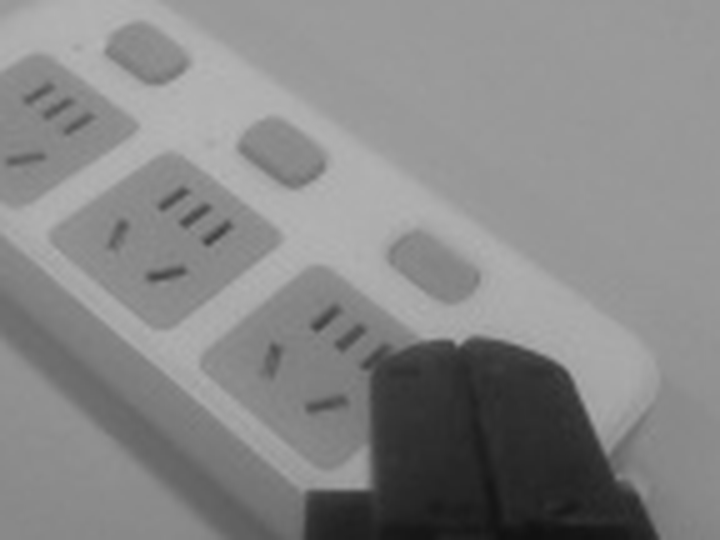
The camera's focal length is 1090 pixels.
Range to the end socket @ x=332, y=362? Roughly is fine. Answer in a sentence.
From the look of it, the end socket @ x=332, y=362 is 20 cm from the camera.
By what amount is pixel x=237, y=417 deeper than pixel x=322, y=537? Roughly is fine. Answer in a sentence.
Behind pixel x=322, y=537, at a greater camera distance, sits pixel x=237, y=417, by 11 cm.
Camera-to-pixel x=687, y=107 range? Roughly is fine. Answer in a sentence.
The distance from the camera to pixel x=687, y=107 is 30 cm.
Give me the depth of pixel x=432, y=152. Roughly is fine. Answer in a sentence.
Seen from the camera, pixel x=432, y=152 lies at a depth of 28 cm.
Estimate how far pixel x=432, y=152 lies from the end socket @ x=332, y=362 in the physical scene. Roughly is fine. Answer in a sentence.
The segment joining the end socket @ x=332, y=362 and pixel x=432, y=152 has a length of 9 cm.
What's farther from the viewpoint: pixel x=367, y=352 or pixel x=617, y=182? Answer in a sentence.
Ranking pixel x=367, y=352 and pixel x=617, y=182 by depth, the farther comes out as pixel x=617, y=182.
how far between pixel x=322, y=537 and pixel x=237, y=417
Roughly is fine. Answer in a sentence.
A string stretched from pixel x=322, y=537 to pixel x=237, y=417 would measure 11 cm.
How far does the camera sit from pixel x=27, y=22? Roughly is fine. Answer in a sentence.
Looking through the camera, pixel x=27, y=22 is about 25 cm away.
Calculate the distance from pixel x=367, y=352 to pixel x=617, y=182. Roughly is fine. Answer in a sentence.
The segment joining pixel x=367, y=352 and pixel x=617, y=182 has a length of 11 cm.
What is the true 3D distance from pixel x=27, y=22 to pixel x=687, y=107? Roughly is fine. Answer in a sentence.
In the real scene, pixel x=27, y=22 and pixel x=687, y=107 are separated by 17 cm, point to point.
